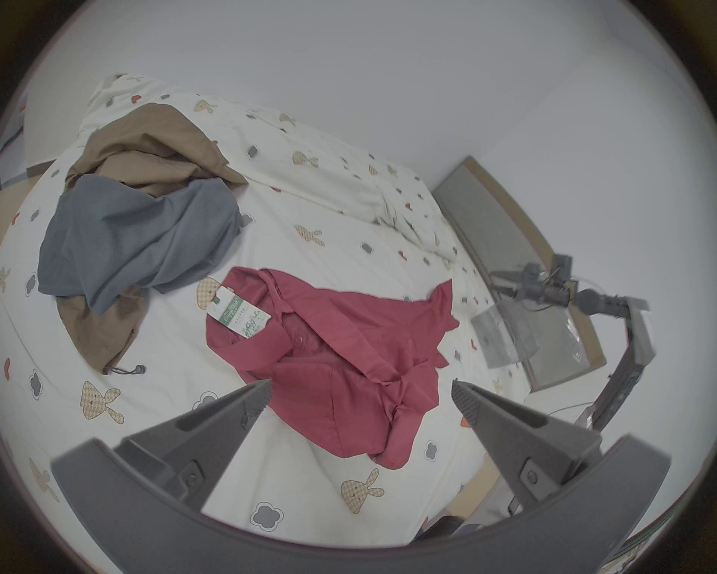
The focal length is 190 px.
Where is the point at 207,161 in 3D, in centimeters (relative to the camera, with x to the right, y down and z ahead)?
(-26.4, -22.1, 24.5)

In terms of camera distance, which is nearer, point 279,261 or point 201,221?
point 201,221

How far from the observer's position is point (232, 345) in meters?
0.21

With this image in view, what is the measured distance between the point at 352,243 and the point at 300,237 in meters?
0.15

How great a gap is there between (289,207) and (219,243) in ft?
0.81

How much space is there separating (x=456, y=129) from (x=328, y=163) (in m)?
0.97

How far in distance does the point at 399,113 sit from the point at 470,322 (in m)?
1.06

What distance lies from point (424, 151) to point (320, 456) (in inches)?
56.30

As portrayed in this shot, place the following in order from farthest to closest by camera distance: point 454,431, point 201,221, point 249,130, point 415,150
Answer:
point 415,150
point 249,130
point 454,431
point 201,221

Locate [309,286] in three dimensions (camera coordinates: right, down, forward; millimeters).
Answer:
(-88, -3, 342)

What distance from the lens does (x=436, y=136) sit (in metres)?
0.94

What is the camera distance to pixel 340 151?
0.72 m

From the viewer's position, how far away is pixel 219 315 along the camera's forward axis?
0.24 meters

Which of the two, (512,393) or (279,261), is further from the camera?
(512,393)

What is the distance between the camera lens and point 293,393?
0.23 metres

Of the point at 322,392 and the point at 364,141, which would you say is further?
the point at 364,141

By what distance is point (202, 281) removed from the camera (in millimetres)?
271

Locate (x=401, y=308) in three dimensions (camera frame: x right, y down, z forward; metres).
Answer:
(0.101, 0.049, 0.447)

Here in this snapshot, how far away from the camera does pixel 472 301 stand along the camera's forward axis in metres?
0.77

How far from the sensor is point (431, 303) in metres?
0.53

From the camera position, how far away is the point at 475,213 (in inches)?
42.69

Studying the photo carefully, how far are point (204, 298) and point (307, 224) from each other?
30.3 centimetres

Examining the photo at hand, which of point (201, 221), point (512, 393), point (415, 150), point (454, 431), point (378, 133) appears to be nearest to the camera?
point (201, 221)
